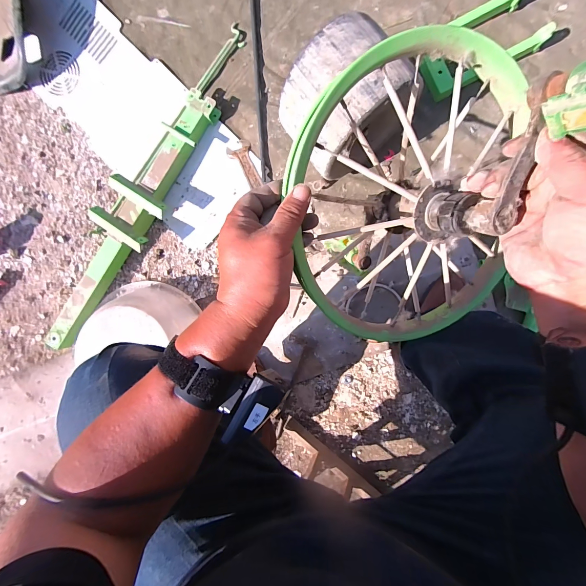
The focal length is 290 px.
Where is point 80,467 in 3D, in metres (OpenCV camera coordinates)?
(-0.159, 0.131, 0.214)

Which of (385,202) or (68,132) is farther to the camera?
(68,132)

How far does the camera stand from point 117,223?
0.701m

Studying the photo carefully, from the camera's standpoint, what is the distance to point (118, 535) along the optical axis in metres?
0.216

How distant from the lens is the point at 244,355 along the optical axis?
0.837ft

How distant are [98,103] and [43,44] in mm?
205

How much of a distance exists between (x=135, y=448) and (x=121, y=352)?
136mm

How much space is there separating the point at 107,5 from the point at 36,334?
0.882 m

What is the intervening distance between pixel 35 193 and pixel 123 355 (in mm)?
762

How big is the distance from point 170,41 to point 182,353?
0.879m

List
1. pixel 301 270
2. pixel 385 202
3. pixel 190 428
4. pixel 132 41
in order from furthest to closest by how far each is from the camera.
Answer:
1. pixel 132 41
2. pixel 385 202
3. pixel 301 270
4. pixel 190 428

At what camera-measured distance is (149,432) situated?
22.6cm

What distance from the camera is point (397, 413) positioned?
75.2 cm

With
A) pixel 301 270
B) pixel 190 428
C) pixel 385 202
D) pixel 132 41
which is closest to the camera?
pixel 190 428

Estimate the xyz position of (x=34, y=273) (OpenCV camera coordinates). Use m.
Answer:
(-0.709, -0.053, 0.781)

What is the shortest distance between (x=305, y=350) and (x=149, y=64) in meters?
0.837

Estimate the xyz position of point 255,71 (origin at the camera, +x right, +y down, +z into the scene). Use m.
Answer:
(-0.094, -0.558, 0.720)

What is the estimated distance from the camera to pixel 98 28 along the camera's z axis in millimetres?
728

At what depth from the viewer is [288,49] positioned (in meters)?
0.721

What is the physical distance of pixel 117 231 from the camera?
27.70 inches

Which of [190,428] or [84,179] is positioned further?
[84,179]

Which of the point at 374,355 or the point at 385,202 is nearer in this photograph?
the point at 385,202

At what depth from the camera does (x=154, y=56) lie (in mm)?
732
